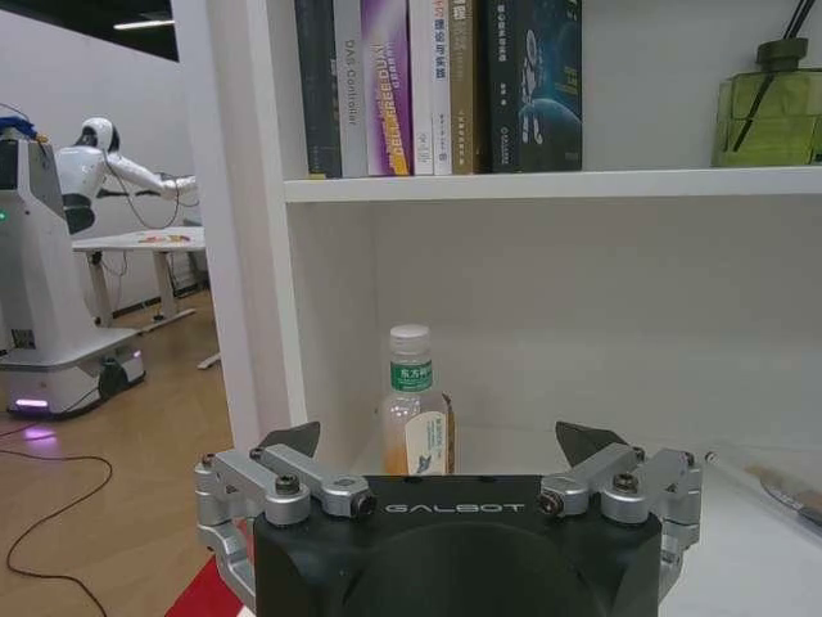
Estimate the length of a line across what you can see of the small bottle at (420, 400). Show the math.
True size ≈ 6.5 cm
Endpoints: (384, 400), (448, 400)
Size in the image = 448 - 384 = 64 px
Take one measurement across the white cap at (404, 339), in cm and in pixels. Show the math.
True size ≈ 3.6 cm
Endpoints: (391, 339), (429, 339)
Size in the image = 429 - 391 = 38 px
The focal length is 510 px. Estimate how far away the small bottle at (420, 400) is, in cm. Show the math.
Distance from the camera = focal length * true size / size in the image = 510 * 6.5 / 64 = 51.8 cm
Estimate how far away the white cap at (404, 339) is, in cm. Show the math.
Distance from the camera = focal length * true size / size in the image = 510 * 3.6 / 38 = 48.3 cm
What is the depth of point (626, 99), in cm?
55.8
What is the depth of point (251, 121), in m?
0.670
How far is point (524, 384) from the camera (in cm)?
68.2
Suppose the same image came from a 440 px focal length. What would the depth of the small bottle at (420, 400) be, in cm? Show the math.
Distance from the camera = focal length * true size / size in the image = 440 * 6.5 / 64 = 44.7 cm
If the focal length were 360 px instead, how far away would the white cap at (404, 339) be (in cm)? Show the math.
Distance from the camera = focal length * true size / size in the image = 360 * 3.6 / 38 = 34.1 cm
